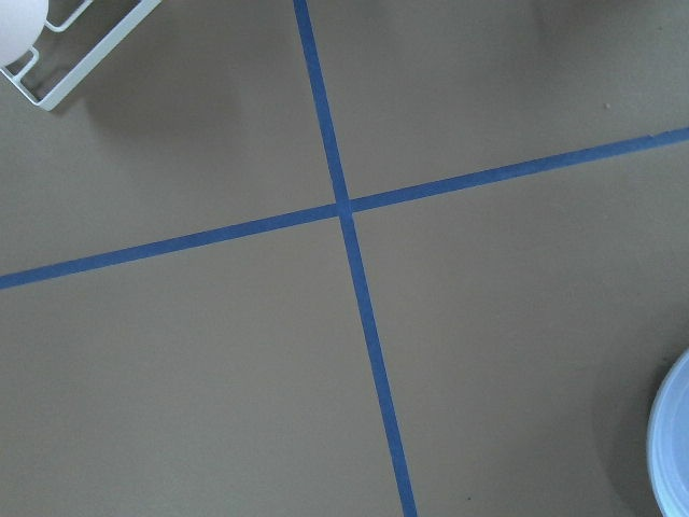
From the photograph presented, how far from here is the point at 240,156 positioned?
375 mm

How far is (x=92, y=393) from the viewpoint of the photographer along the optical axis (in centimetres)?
37.5

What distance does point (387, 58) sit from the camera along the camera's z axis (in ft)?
1.224

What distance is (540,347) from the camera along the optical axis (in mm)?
369

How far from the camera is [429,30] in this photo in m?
0.372

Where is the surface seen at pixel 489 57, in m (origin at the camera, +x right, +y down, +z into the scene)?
(0.107, -0.151, 0.372)

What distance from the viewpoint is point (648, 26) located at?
370 mm

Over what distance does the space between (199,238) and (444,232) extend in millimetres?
182

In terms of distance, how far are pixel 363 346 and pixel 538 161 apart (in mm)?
189

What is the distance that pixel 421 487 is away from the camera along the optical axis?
370mm

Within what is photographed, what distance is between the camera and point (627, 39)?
37.0 centimetres

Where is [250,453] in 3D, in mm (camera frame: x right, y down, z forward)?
(-70, 143, 372)

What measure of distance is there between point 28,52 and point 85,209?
125 millimetres

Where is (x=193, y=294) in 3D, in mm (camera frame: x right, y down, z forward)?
(-113, 25, 374)

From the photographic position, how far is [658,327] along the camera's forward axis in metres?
0.368

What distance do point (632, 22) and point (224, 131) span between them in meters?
0.314

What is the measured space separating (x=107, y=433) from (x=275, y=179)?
22.8 centimetres

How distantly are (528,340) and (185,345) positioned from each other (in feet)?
0.833
